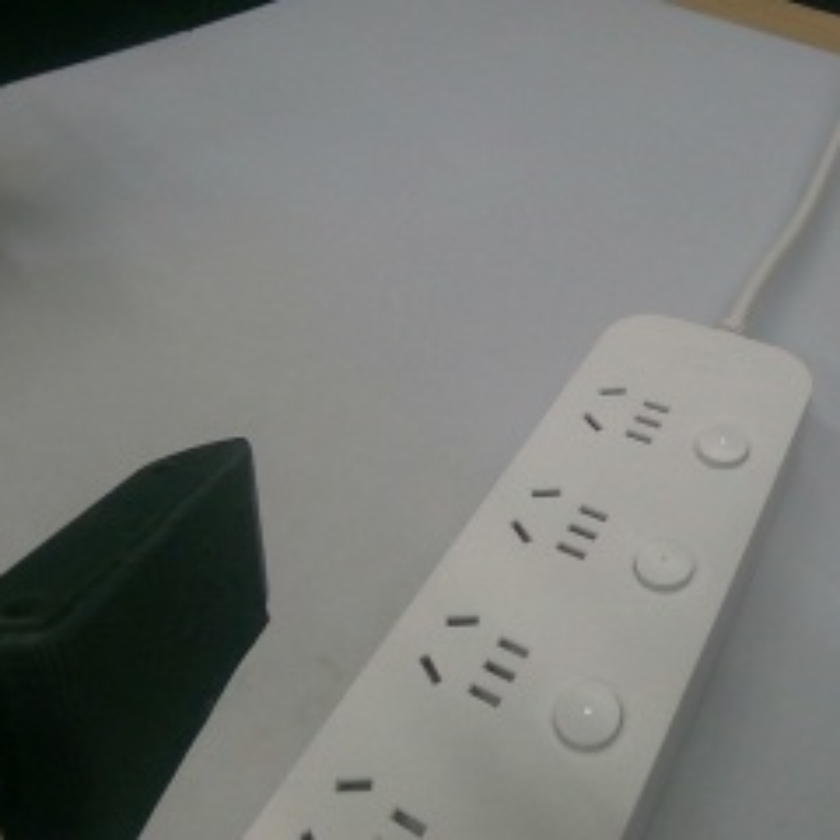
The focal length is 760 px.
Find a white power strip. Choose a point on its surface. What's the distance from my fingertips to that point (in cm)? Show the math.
Where the fingertips would meet: at (580, 464), depth ~ 11.2 cm
White power strip: at (498, 736), depth ~ 16.1 cm
Ahead = object depth - fingertip depth = 16.1 - 11.2 = 4.9 cm
Right of the fingertips ~ -1.3 cm
Down from the fingertips ~ 6.1 cm
Distance = sqrt(ahead**2 + right**2 + down**2) = sqrt(4.9**2 + (-1.3)**2 + 6.1**2) = 7.9 cm
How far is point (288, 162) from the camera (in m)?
0.402
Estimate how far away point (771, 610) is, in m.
0.210
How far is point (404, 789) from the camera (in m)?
0.155
